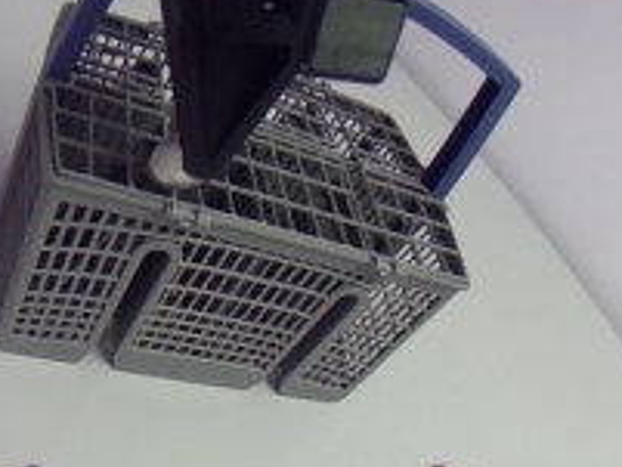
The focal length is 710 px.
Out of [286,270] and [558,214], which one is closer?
[286,270]

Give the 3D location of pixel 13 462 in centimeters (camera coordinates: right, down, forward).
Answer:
(-13.3, 10.2, 28.4)

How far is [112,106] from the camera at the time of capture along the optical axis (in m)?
0.295

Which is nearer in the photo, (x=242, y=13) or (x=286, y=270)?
(x=242, y=13)

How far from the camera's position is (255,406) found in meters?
0.384

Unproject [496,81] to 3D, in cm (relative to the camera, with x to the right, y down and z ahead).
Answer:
(9.9, -8.1, 36.0)

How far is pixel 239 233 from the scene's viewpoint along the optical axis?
0.962 feet

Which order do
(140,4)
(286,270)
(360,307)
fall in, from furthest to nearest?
(140,4) → (360,307) → (286,270)

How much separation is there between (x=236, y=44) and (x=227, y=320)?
0.582 ft

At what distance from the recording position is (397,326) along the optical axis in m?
0.380

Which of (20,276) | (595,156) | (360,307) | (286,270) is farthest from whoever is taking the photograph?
(595,156)

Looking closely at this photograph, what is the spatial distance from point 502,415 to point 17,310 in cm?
35.9

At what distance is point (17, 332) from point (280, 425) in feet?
0.510

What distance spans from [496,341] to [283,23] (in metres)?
0.443

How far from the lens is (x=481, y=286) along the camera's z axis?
616mm

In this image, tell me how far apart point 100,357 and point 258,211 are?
123 millimetres

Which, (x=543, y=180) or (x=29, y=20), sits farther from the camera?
(x=543, y=180)

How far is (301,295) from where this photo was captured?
33.9 cm

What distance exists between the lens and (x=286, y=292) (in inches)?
13.20

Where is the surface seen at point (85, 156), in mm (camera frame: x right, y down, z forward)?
(-88, -32, 267)

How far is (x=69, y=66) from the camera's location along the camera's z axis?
29.3 centimetres

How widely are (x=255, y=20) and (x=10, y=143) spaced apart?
0.976 ft

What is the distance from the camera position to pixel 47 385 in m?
0.322
